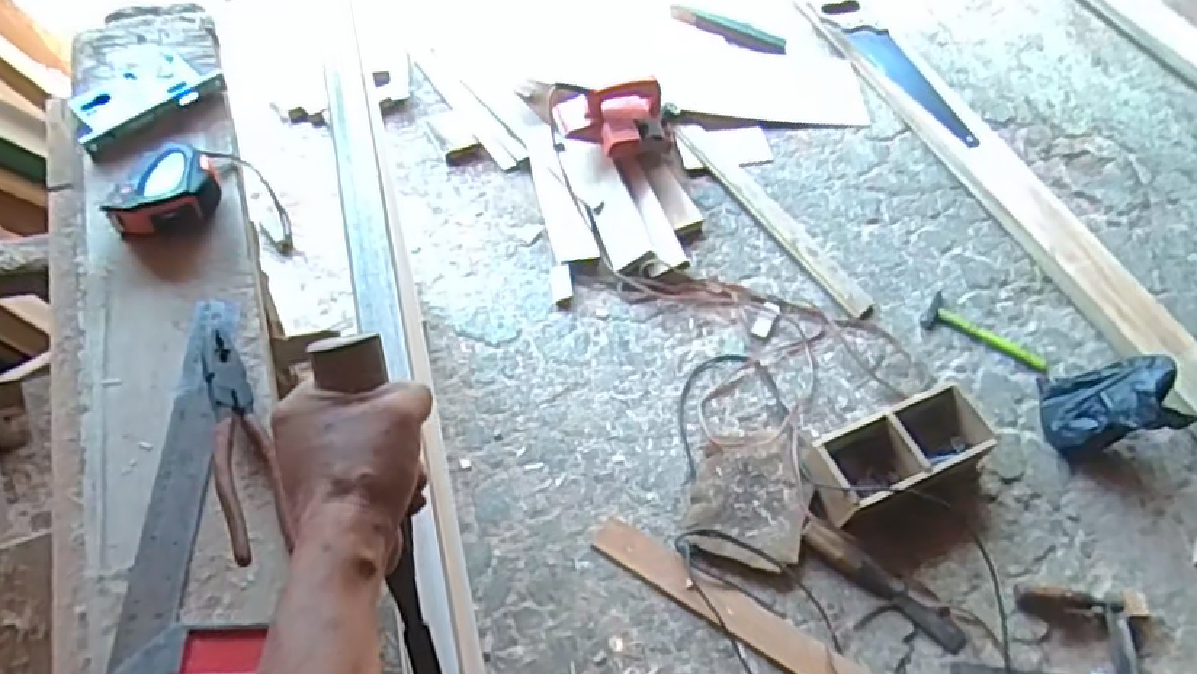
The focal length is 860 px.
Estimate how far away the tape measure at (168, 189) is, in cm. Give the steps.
Edges: (118, 233), (207, 156)
Real size across the view ≈ 10.2 cm
Apparent size = √((207 − 118)² + (233 − 156)²) = 118 px
Depth = focal length × real size / apparent size = 860 × 10.2 / 118 = 74.3 cm
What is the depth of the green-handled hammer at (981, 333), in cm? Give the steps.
Edges: (931, 300), (1045, 374)
Real size across the view ≈ 25.5 cm
Apparent size = √((1045 − 931)² + (374 − 300)²) = 136 px
Depth = focal length × real size / apparent size = 860 × 25.5 / 136 = 161.2 cm
